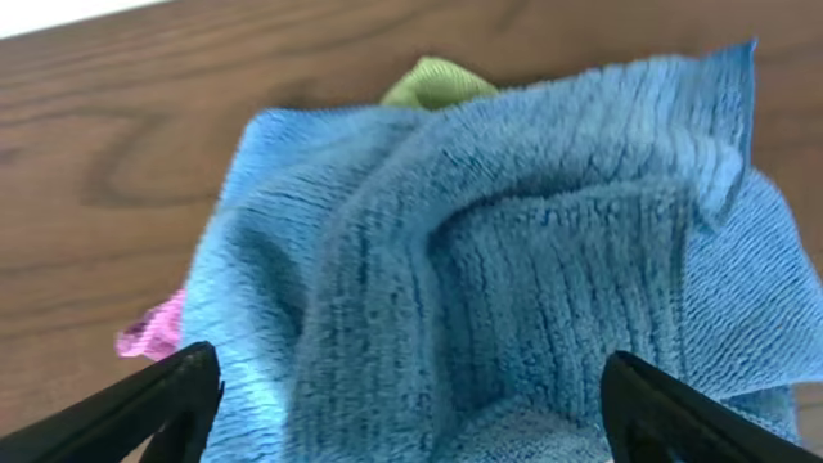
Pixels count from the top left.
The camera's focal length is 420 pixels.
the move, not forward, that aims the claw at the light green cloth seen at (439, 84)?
right by 1.3 centimeters; up by 5.3 centimeters
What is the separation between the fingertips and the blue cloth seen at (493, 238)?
5.3 centimeters
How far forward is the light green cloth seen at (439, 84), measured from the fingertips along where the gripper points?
12.3 centimeters
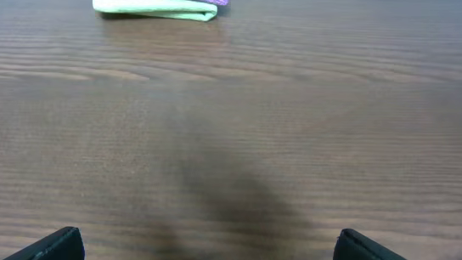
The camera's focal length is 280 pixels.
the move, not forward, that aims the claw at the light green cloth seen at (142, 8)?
left by 8.1 centimeters; up by 7.5 centimeters
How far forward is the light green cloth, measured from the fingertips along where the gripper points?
31.8 centimeters
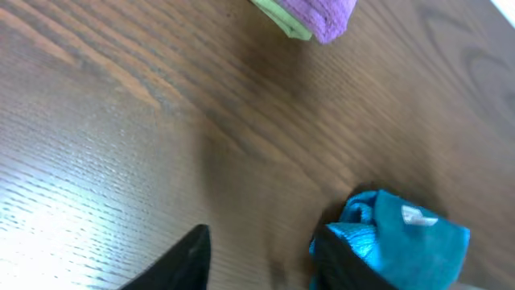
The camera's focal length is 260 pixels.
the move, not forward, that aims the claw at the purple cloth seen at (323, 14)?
right by 5.0 centimeters; up by 7.4 centimeters
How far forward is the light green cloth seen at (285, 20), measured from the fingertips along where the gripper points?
17.1 centimeters
